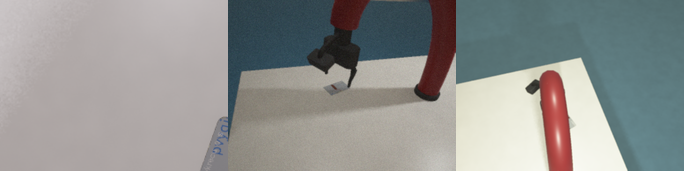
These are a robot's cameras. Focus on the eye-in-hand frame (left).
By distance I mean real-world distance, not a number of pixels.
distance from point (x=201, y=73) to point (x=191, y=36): 1.6 centimeters.
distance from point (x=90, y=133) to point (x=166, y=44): 5.2 centimeters.
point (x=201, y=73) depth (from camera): 17.7 centimeters.
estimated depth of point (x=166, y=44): 17.4 centimeters.
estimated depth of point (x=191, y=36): 17.2 centimeters.
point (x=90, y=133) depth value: 19.2 centimeters.
